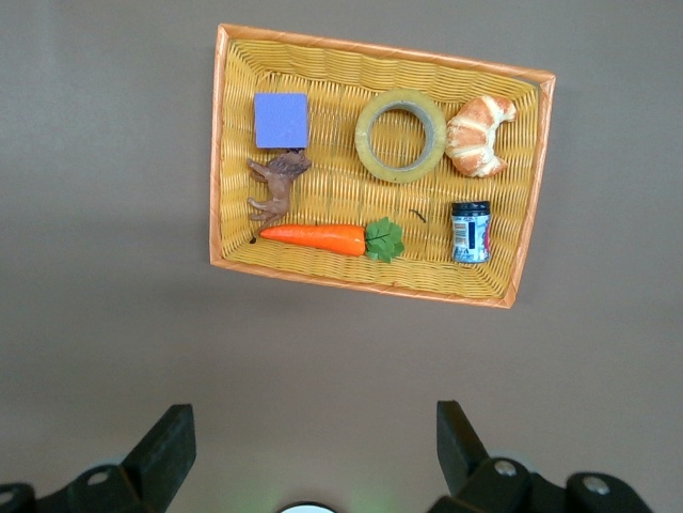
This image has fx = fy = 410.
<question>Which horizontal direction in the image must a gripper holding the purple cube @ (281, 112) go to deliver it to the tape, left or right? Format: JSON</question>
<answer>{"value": "right"}</answer>
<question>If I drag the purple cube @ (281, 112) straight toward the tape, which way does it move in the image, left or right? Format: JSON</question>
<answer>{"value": "right"}</answer>
